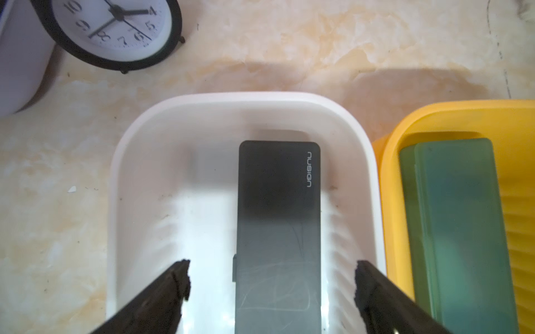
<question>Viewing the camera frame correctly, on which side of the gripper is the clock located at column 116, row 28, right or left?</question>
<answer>Left.</answer>
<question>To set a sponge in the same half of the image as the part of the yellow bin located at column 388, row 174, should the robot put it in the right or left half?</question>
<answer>Right.</answer>
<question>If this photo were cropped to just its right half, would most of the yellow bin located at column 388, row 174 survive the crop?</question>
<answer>Yes.</answer>
